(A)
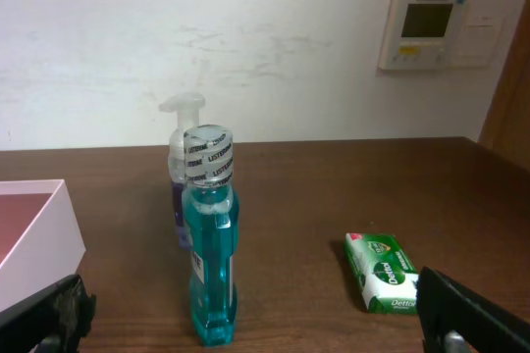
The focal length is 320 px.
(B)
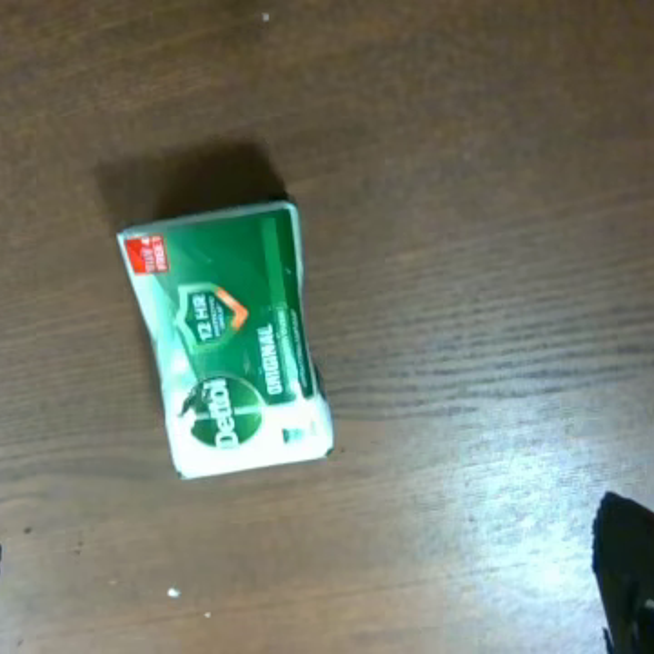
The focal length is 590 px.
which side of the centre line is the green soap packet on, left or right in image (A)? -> Right
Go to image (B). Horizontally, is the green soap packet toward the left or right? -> Left
